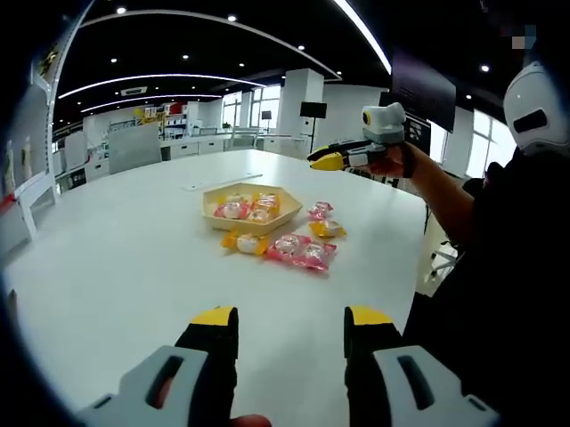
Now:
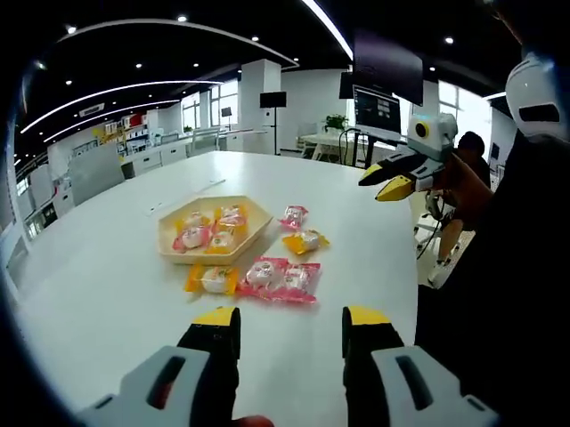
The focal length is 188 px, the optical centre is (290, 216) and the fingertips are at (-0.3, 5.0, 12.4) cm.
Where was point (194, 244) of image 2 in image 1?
[233, 216]
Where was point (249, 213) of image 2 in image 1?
[282, 201]
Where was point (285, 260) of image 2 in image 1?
[308, 238]
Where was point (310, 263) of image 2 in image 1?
[328, 244]
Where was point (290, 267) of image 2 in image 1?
[312, 243]
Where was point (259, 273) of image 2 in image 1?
[286, 243]
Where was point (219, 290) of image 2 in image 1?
[251, 250]
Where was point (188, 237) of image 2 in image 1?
[229, 208]
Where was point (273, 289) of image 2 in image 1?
[296, 256]
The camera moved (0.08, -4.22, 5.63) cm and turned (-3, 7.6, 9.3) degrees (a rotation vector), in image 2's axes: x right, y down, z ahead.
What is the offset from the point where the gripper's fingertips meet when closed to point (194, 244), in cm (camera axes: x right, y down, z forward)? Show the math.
Same point in image 1: (233, 216)
Lens distortion: too large to triangulate
Depth ≈ 26.5 cm
Right of the camera ≈ -15.1 cm
Down from the camera ≈ 4.3 cm
Offset = (right, down, depth) - fingertips = (-15.1, 4.3, 26.5) - (-0.3, 5.0, 12.4) = (-14.8, -0.7, 14.1) cm
Between the fingers? no
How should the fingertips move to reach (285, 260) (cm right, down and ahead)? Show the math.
Same point in image 1: (308, 238)
Lens distortion: small
Without the rotation = (308, 238) rotated by (3, -7.6, -9.3) degrees = (286, 227)
Shift in y = 227 - 260 = -33 px
Pixels from centre = 227 - 216 = 11 px
Depth = (focal length * move down - pixels from centre * move ahead) / shift = (188 * (-4.22) - 11 * 5.63) / (-33) = (-793.36 - 61.93) / (-33) = -855.29 / (-33) = 25.9 cm
Right of the camera = (x - centre x) * depth / focal length = (285 - 290) * 25.9 / 188 = -0.7 cm
Down from the camera = (y - centre y) * depth / focal length = (260 - 216) * 25.9 / 188 = 6.1 cm
Offset = (right, down, depth) - fingertips = (-0.7, 6.1, 25.9) - (-0.3, 5.0, 12.4) = (-0.4, 1.1, 13.5) cm
Between the fingers? no
